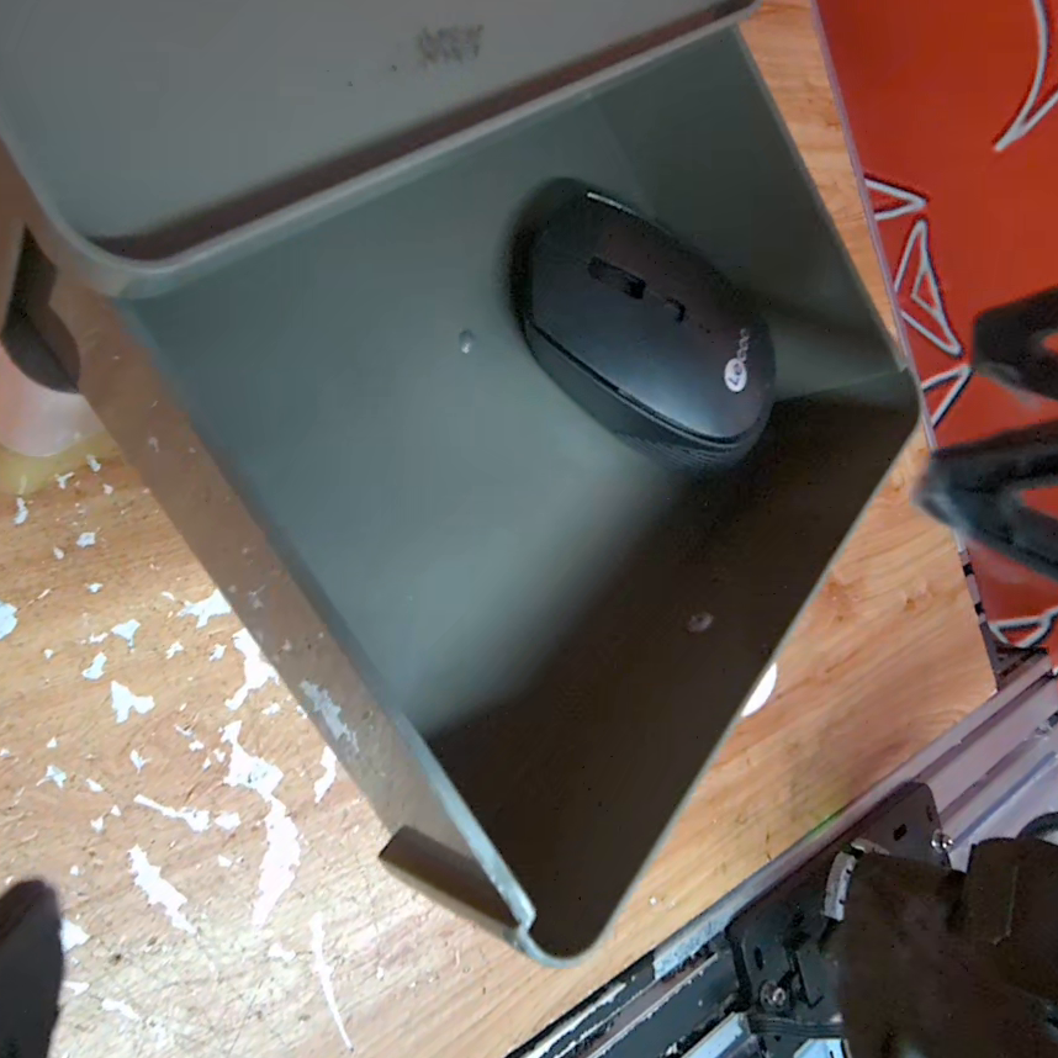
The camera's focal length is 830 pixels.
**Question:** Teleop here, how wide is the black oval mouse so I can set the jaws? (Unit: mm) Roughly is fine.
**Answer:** 58

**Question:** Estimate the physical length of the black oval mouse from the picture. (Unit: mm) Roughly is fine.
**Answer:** 91

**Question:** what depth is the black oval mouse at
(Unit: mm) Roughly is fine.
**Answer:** 242

